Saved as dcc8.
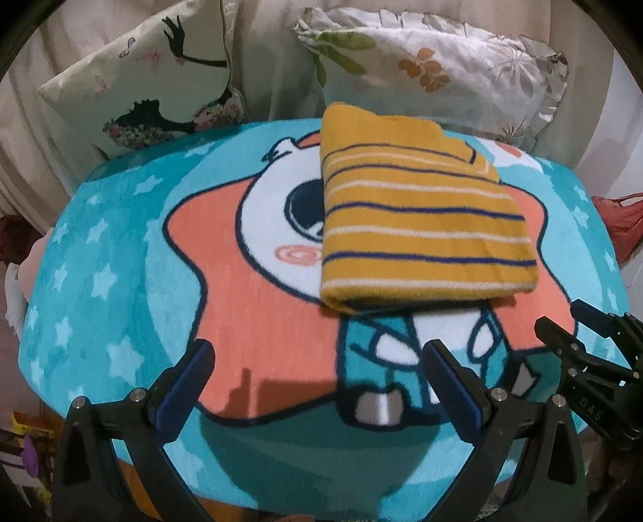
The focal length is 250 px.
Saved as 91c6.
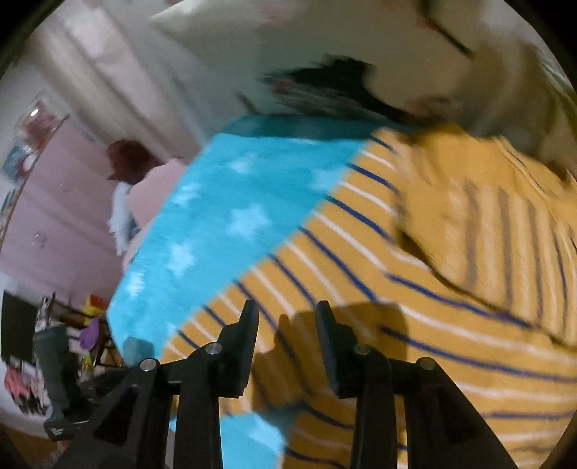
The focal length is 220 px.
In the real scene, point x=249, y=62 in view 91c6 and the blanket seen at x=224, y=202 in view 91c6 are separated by 196 millimeters, point to point.
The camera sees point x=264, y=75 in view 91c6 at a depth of 219 millimeters.
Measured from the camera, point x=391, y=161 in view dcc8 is 202 millimeters away.
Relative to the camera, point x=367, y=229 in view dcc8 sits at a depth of 179 millimeters.
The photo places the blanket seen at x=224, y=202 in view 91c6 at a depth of 298 millimeters.
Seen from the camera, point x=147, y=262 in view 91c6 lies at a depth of 315 millimeters.
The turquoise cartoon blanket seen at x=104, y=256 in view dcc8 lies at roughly 253 millimeters from the camera.
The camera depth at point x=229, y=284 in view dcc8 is 224 millimeters.
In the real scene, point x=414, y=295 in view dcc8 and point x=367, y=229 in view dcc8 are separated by 59 millimeters, point to point.
